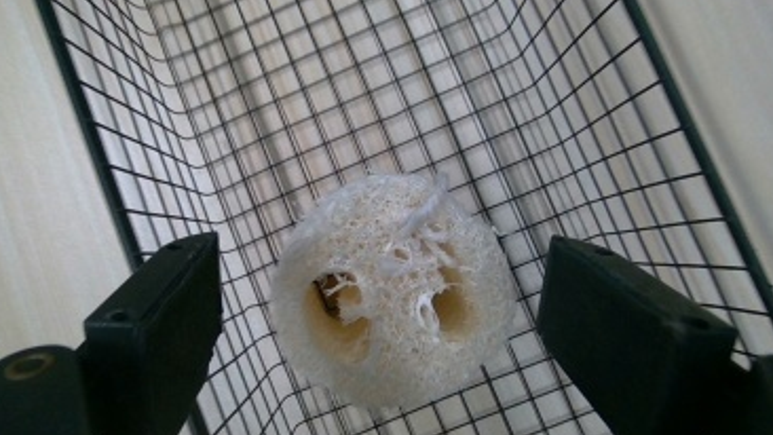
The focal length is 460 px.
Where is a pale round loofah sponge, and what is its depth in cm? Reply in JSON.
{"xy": [393, 294], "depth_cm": 11.5}
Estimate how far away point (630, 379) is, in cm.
7.2
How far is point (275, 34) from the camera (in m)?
0.203
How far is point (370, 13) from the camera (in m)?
0.200
